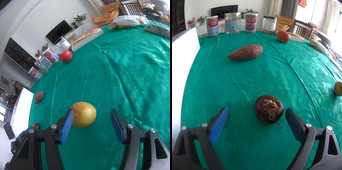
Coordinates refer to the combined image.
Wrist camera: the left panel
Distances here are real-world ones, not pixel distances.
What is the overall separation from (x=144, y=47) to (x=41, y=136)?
11.37 inches

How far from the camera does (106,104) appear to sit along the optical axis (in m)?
0.152

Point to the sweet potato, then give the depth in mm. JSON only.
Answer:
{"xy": [39, 97], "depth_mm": 334}

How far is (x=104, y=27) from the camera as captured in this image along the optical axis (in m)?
0.435

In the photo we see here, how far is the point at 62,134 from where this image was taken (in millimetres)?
67

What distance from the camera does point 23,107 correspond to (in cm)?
38.0

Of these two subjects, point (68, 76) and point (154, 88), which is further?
point (68, 76)

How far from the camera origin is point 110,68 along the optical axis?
199 mm

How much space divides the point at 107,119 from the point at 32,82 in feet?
15.325

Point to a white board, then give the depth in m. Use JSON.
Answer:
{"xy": [23, 104], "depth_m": 0.393}

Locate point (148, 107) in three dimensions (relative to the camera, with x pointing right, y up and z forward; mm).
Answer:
(105, -35, 99)

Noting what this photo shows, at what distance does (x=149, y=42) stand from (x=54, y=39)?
3006 mm

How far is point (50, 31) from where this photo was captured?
7.138 feet

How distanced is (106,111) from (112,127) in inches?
1.35

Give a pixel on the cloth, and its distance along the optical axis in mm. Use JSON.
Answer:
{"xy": [142, 78], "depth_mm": 131}

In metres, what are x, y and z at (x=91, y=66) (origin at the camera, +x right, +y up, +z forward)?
(0.020, 0.061, 0.255)

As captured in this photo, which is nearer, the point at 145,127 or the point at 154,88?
the point at 145,127

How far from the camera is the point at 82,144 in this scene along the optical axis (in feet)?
0.434

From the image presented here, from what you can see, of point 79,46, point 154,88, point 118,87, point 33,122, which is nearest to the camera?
point 154,88

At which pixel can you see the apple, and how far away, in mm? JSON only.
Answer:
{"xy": [66, 56], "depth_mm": 360}

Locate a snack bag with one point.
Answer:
(127, 21)

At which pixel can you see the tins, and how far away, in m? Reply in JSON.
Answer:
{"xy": [36, 73], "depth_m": 0.562}

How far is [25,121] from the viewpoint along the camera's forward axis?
339mm
